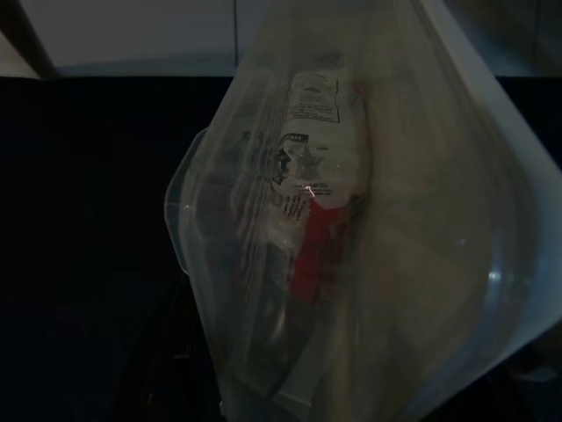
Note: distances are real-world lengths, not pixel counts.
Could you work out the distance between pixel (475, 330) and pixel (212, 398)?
6.4 cm
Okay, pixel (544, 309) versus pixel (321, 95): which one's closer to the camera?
pixel (544, 309)
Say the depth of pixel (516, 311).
9.6 cm
